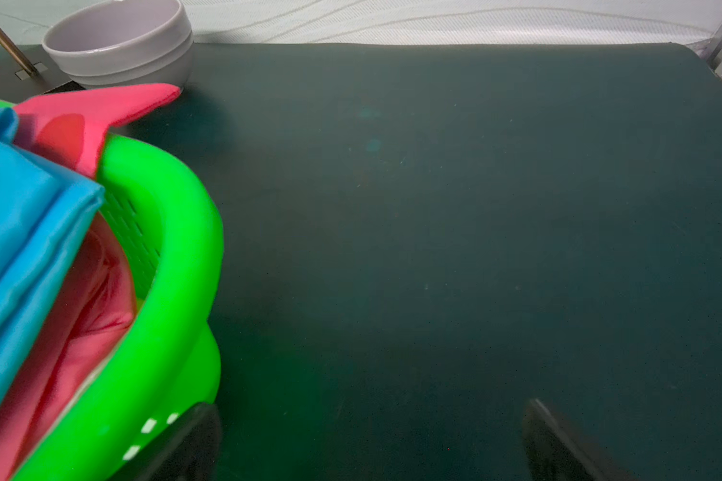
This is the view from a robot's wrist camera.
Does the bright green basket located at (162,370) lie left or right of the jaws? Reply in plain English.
Measured against the claw, the bright green basket located at (162,370) lies left.

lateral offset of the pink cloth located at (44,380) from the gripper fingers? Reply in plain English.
The horizontal offset in the image from the tool tip to the pink cloth located at (44,380) is 0.108m left.

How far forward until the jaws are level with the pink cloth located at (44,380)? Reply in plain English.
The axial distance from the jaws to the pink cloth located at (44,380) is 0.016m.

